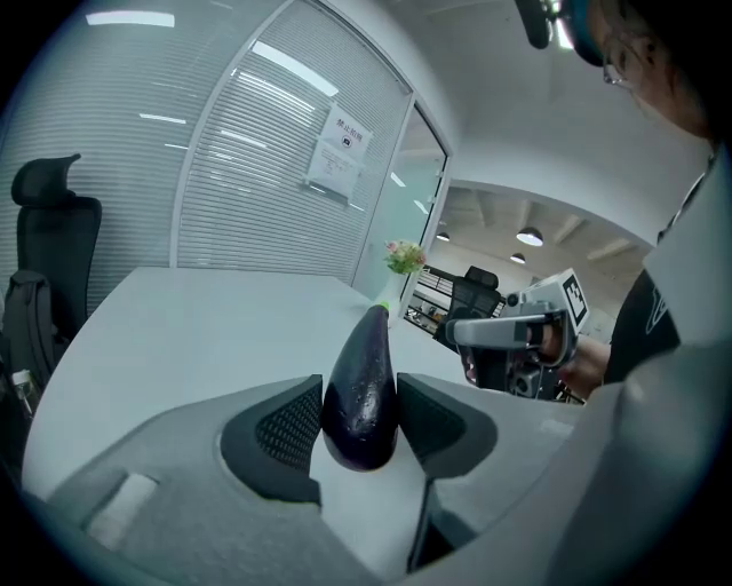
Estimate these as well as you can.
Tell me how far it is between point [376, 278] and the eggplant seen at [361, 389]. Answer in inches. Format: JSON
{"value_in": 59}
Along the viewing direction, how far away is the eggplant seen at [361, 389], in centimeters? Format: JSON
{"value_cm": 10}
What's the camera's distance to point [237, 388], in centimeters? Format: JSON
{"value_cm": 23}
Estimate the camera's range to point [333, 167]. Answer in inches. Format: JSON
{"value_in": 33}
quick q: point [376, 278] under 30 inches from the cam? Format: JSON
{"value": false}
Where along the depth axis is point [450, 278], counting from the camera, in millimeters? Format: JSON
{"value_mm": 1918}
